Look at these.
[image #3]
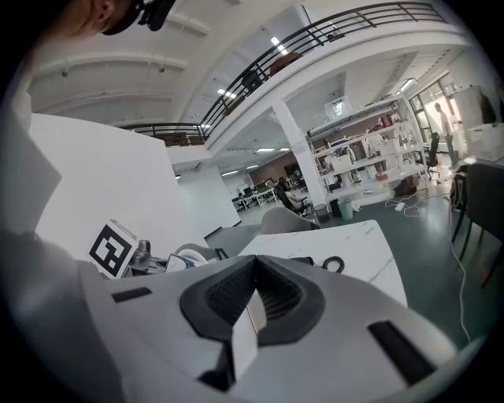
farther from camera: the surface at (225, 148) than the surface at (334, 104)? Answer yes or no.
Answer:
yes
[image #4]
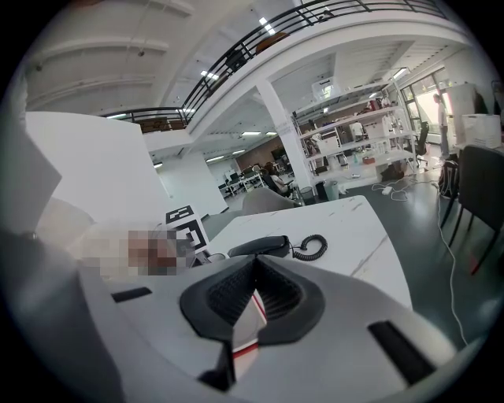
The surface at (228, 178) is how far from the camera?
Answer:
5.4 meters
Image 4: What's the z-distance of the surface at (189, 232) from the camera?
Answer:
0.2 meters
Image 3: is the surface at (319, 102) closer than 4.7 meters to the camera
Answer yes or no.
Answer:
yes
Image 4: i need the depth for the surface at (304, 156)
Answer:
2.0 meters
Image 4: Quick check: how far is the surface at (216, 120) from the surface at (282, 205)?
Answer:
2.7 meters
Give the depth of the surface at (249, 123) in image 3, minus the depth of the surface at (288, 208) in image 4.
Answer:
1.4 meters
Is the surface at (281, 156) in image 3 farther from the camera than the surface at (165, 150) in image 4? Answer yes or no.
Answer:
yes
